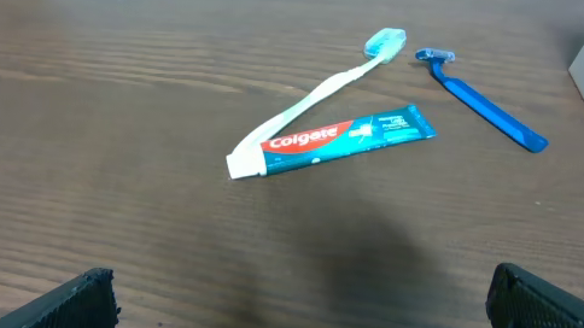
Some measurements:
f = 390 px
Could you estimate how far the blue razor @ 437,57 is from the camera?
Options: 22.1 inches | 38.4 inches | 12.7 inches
12.7 inches
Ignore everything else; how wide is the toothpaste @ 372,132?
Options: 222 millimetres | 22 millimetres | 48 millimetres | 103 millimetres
22 millimetres
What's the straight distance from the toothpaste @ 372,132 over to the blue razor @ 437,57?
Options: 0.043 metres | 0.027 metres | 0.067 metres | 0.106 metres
0.106 metres
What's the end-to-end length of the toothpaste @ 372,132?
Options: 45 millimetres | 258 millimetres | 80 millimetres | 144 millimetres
144 millimetres
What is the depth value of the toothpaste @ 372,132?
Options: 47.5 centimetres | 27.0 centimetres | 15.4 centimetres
27.0 centimetres
